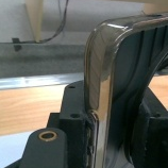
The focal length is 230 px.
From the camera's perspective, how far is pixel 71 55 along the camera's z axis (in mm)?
1596

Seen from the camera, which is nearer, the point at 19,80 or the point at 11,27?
the point at 19,80

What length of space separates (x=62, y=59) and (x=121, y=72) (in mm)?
1501

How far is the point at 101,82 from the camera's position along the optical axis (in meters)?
0.073

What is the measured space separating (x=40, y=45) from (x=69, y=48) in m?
0.201

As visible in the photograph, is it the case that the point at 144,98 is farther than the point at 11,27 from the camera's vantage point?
No

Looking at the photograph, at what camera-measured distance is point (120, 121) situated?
0.081m

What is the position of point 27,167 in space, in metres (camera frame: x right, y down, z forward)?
(-0.015, 0.022, 0.059)

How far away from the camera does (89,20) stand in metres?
1.988

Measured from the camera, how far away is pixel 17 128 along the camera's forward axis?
34.1 centimetres

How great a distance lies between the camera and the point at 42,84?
132.1cm

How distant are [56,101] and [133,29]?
0.333m

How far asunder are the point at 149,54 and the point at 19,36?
5.447ft

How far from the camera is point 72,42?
1.722 meters

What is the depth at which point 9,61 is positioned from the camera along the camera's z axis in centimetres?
143.9

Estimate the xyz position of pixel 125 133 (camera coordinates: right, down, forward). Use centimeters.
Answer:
(1.6, 1.8, 8.5)

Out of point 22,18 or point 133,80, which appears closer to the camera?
point 133,80
